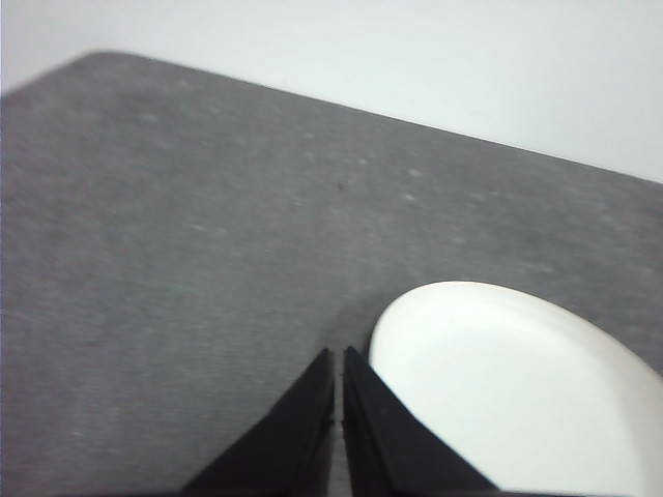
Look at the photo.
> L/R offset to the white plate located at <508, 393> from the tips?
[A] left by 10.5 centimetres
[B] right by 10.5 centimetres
B
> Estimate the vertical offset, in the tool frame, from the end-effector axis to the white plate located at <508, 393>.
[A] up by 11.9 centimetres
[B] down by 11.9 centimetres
B
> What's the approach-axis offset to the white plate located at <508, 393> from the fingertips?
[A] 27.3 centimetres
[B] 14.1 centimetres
B
